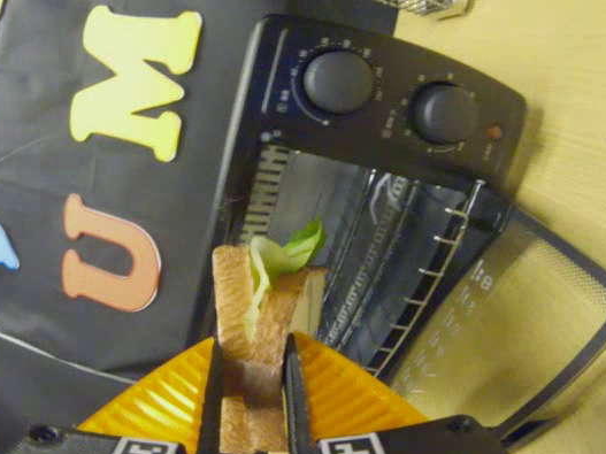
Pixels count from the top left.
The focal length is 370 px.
How far away from the viewer does the black cloth backdrop seen at [47, 309] sit?
=> 81.2 cm
Work out how far the spot at [38, 38] is from the camera's viewpoint.
=> 58.7 cm
How far apart, point to point, are the toaster oven seen at [381, 102] and the spot at [254, 77]?
=> 6.6 cm
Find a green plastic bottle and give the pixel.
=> This image doesn't seem to have a green plastic bottle in it.
Give me the range from the camera to the spot at [474, 112].
=> 17.7 cm
